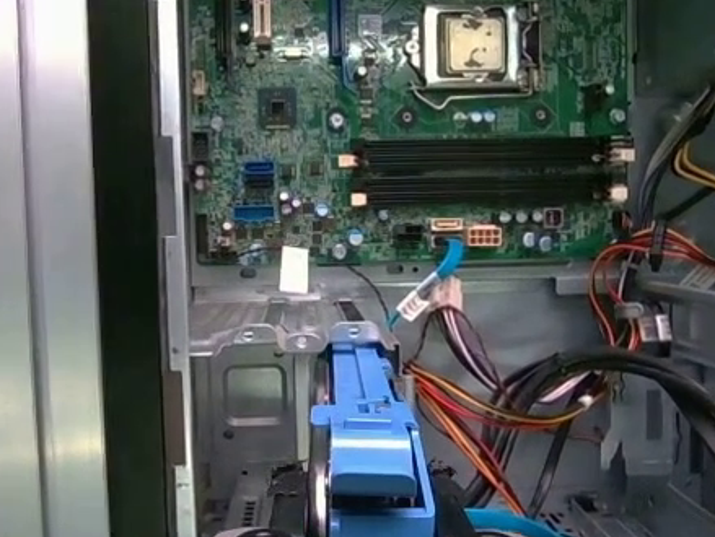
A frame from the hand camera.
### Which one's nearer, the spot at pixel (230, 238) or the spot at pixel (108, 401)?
The spot at pixel (108, 401).

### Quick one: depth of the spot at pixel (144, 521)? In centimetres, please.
20.5cm.

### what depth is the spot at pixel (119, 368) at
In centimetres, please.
20.1cm.

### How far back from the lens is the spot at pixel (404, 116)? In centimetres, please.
35.8cm.

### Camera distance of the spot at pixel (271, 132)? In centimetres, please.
35.3cm.

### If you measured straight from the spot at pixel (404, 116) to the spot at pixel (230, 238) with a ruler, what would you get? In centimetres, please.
11.8cm.

